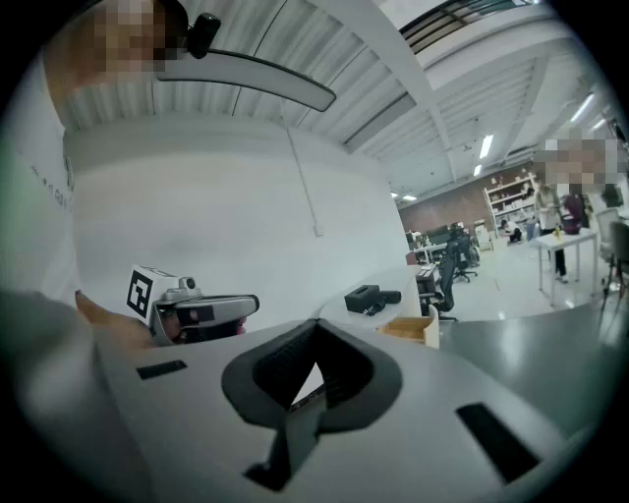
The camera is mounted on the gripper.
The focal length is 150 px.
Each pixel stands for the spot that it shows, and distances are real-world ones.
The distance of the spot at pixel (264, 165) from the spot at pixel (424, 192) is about 624 centimeters.
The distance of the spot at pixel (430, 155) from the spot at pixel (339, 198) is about 300 centimeters.
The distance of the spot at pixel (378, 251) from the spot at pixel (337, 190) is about 90 centimeters.
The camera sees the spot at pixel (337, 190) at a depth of 153 centimeters.
